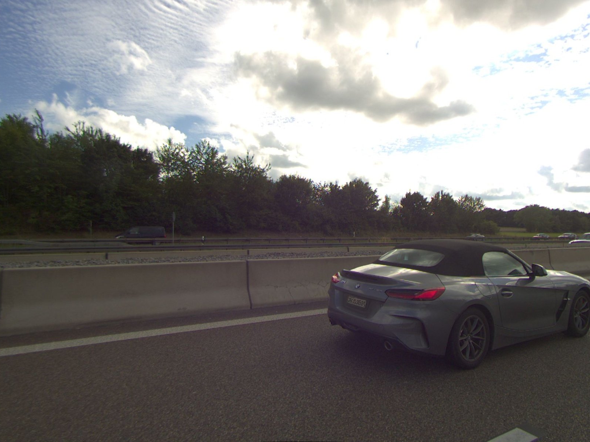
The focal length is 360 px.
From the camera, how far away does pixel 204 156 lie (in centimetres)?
5159

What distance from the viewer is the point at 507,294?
13.8ft

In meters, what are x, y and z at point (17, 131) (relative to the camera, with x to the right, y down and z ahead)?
(-30.04, -9.29, 40.24)

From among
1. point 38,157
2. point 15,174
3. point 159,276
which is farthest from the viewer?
point 38,157

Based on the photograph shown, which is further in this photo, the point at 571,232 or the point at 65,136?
the point at 571,232

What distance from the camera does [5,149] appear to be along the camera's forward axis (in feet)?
128

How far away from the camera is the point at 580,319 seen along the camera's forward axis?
18.8ft

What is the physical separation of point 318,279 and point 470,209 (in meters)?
80.4

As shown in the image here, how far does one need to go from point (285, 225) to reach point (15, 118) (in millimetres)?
35733

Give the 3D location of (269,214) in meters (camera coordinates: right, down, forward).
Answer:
(-3.68, -0.85, 52.44)

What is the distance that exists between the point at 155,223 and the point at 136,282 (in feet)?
136

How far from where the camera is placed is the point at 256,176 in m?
51.0

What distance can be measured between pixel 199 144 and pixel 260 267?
152ft

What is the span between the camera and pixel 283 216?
174 ft

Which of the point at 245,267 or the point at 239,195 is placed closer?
the point at 245,267

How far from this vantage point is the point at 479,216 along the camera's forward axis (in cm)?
7510

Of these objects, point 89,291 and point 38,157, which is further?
point 38,157

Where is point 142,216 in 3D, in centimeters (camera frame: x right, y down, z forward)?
(-1847, -58, 4473)

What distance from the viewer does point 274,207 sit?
5464 centimetres

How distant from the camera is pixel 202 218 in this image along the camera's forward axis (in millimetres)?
47744

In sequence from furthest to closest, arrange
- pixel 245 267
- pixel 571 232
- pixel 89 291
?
1. pixel 571 232
2. pixel 245 267
3. pixel 89 291

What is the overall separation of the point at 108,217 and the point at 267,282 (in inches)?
1760

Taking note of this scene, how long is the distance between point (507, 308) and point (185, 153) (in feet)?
166
